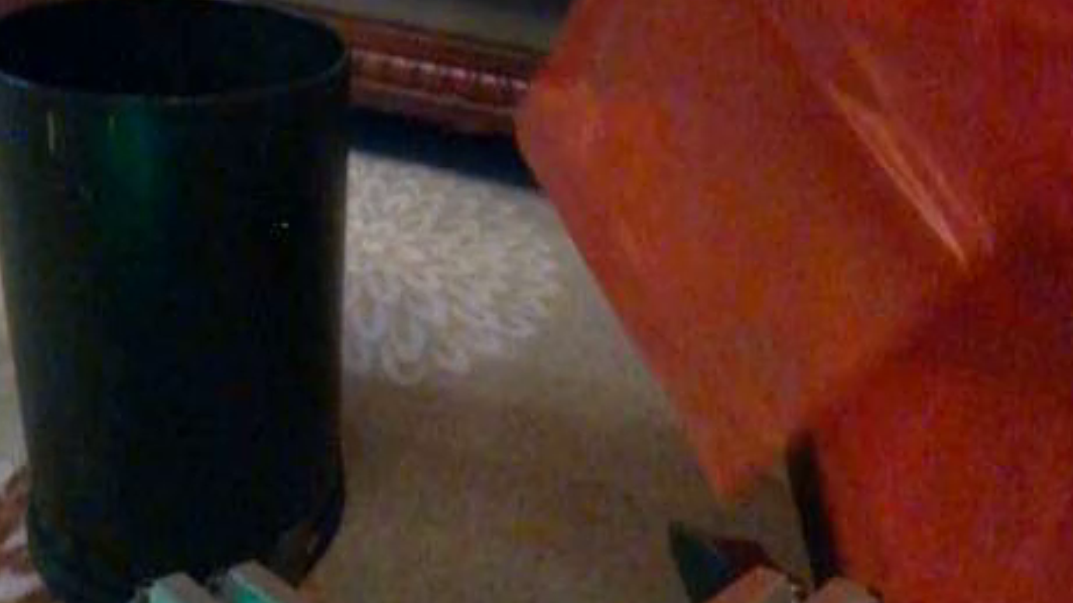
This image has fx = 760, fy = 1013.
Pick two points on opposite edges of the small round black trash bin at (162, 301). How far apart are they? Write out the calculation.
Actual size ≈ 19.4 cm
Opposite edges: (8, 320), (340, 281)
Apparent size = √((340 - 8)² + (320 - 281)²) = 334 px
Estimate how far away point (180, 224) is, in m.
0.40
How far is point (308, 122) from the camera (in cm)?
42.4
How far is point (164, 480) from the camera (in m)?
0.45
